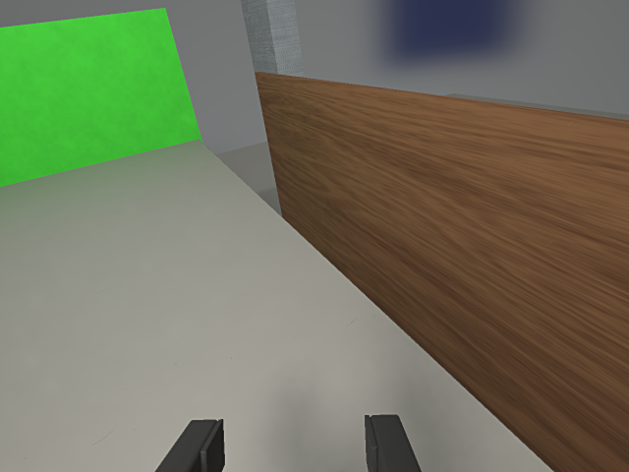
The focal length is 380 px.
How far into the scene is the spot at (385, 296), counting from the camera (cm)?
The camera is 109.4 centimeters from the spot at (385, 296).
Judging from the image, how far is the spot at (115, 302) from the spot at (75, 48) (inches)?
I get 40.0 inches.
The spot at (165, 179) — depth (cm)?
Maybe 108.7 centimeters.
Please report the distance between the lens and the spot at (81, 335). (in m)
Maybe 0.531 meters.
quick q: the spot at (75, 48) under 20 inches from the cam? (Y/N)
N
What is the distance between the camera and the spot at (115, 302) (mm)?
Around 591 millimeters.
